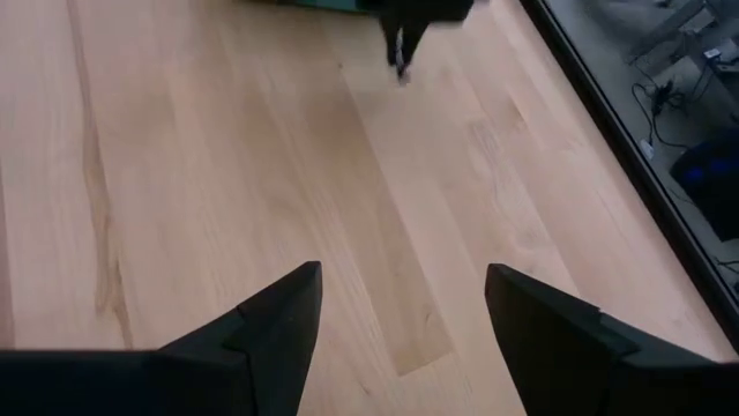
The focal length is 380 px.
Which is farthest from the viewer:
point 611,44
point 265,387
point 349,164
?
point 611,44

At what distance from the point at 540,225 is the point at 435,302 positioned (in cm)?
13.9

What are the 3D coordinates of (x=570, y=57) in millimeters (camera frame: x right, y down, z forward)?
(243, -188, 455)

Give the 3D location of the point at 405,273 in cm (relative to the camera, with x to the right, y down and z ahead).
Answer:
(2.4, 4.6, 27.4)

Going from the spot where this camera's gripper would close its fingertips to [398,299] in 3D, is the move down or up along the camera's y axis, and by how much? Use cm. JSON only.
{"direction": "down", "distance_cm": 4.4}

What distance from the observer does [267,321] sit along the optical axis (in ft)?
0.222

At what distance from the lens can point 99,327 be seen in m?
0.197

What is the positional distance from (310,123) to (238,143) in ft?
0.194

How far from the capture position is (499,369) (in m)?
0.270

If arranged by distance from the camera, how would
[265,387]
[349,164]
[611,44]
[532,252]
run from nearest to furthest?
[265,387]
[349,164]
[532,252]
[611,44]

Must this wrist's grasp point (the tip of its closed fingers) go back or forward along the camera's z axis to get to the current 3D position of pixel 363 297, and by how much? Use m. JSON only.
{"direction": "forward", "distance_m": 0.146}

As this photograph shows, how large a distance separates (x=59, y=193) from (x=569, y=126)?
0.463 meters

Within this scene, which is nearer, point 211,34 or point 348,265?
point 348,265

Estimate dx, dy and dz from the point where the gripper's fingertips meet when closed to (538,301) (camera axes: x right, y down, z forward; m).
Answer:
(0.025, 0.001, -0.030)

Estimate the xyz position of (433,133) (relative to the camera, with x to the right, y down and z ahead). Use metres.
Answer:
(0.055, -0.070, 0.341)

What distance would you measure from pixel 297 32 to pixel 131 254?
0.230m

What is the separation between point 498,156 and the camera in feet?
1.178

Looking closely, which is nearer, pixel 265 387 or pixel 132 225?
pixel 265 387

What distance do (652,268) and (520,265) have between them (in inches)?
6.63

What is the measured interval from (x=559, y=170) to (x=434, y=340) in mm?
233

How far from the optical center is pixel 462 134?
1.162 feet

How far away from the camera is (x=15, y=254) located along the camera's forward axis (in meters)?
0.197

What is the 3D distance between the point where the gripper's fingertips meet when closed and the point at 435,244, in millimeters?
189

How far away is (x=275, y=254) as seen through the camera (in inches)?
9.68

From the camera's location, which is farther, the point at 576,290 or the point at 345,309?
the point at 576,290

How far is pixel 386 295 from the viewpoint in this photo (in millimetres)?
262

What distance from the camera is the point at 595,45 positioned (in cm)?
232.3
